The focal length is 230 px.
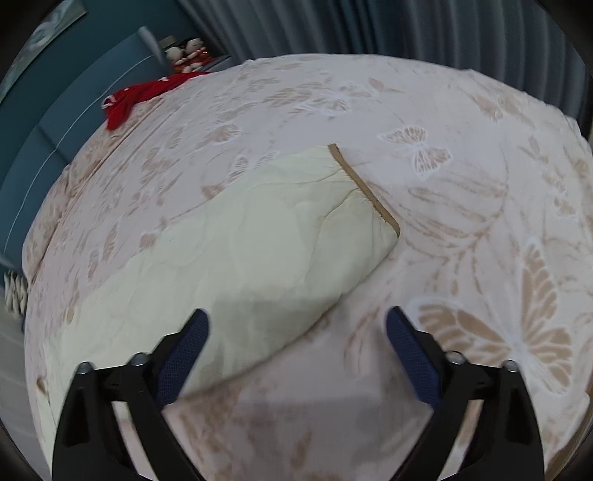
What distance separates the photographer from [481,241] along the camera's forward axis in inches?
4.92

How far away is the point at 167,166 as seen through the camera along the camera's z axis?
34.9cm

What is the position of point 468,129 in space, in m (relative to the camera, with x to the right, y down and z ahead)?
(0.186, -0.131, 0.173)

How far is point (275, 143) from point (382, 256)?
0.635 ft

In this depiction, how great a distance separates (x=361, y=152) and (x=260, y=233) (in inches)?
4.92

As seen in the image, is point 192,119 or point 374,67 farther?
point 192,119

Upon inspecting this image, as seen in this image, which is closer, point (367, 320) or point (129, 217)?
point (367, 320)

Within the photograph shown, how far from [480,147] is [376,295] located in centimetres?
18.7

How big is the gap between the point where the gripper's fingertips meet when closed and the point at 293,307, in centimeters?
1.6

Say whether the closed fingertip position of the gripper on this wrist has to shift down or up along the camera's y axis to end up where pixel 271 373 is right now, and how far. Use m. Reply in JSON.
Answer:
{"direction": "down", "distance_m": 0.045}

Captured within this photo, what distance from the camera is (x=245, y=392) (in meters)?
0.130

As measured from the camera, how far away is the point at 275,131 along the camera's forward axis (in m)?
0.271

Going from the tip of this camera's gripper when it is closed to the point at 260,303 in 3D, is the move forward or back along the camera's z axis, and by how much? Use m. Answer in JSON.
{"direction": "forward", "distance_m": 0.023}

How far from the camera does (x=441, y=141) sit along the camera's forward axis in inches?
7.00

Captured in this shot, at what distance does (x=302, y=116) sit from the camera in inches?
10.65

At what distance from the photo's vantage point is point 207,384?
0.460ft

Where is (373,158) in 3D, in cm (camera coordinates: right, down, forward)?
(7.0, -8.4, 19.3)

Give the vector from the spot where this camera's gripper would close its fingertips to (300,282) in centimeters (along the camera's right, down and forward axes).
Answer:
(0.1, -1.5, 1.7)

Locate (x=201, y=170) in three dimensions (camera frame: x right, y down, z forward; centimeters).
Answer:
(-13.4, -10.8, 28.7)

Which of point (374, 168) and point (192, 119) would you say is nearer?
point (374, 168)

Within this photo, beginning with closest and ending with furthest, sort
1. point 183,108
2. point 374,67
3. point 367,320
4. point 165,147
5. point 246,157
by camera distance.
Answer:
1. point 367,320
2. point 246,157
3. point 374,67
4. point 165,147
5. point 183,108

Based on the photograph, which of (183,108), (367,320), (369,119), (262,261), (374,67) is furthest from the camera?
(183,108)

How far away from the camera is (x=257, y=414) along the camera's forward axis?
12.0cm

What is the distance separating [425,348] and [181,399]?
17.9 cm

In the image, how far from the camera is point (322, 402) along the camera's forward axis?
0.374 ft

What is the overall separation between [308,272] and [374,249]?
0.044m

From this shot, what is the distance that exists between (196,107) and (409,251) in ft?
2.102
